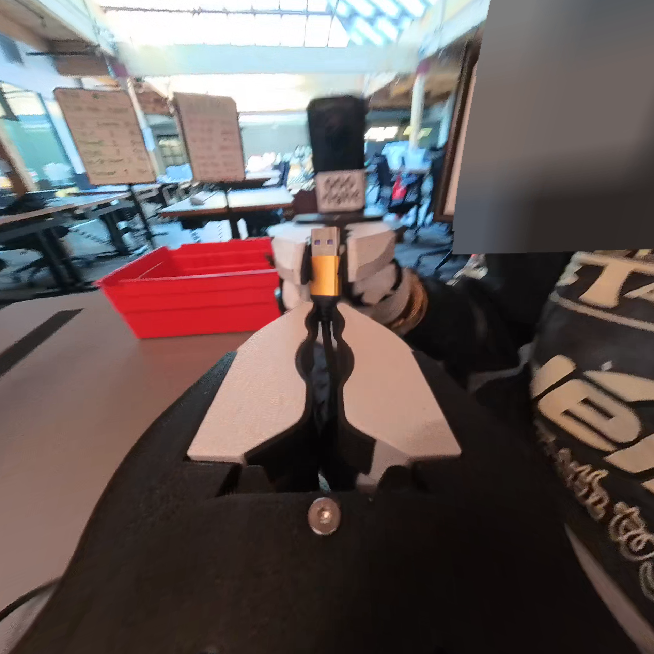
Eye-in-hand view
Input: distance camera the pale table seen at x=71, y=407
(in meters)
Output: 0.317 m
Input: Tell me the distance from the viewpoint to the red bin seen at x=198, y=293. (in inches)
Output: 15.3 in
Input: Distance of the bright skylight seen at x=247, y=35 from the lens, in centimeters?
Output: 453.8 cm
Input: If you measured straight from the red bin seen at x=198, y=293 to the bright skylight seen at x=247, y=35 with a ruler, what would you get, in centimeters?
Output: 642.4 cm
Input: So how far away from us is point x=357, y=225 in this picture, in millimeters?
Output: 181 mm
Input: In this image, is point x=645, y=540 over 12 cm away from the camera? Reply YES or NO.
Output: YES
